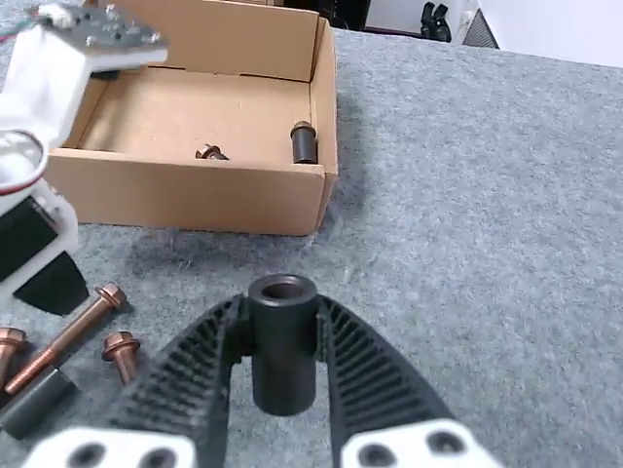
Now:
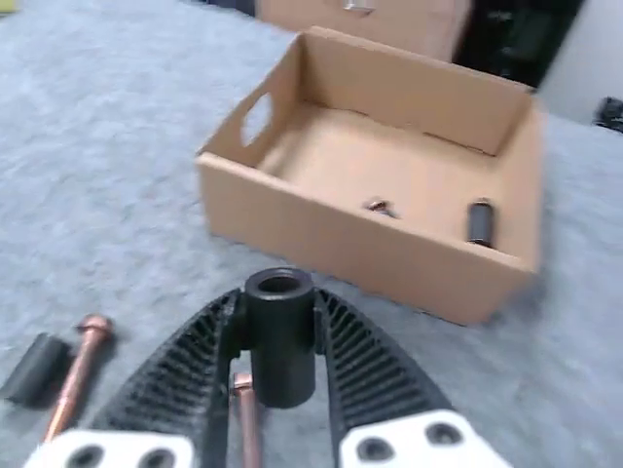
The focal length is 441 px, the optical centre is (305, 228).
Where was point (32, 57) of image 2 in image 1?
out of view
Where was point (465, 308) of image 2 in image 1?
[299, 220]
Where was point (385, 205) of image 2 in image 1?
[218, 150]
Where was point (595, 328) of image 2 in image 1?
[406, 206]
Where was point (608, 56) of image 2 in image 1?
out of view
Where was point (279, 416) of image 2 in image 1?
hidden
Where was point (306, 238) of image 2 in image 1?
[144, 200]
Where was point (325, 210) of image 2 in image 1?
[148, 170]
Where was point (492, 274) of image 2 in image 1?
[303, 186]
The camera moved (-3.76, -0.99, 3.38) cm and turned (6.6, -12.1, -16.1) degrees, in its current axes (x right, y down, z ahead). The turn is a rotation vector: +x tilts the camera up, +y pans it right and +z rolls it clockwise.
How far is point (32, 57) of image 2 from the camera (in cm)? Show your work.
Match in image 1: out of view, so can't triangulate
Depth ≈ 40.5 cm
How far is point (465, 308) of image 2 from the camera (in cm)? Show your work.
Match in image 1: (299, 220)
Lens distortion: small
Without the rotation = (299, 220) rotated by (-6.6, 12.1, 16.1) degrees = (388, 283)
Disparity in x = 388 − 465 = -77 px
Pixels from centre = 388 − 305 = 83 px
Depth = (focal length × move right − pixels from centre × move ahead) / disparity = (441 × (-3.76) − 83 × 3.38) / (-77) = (-1658.16 − 280.54) / (-77) = -1938.7 / (-77) = 25.2 cm
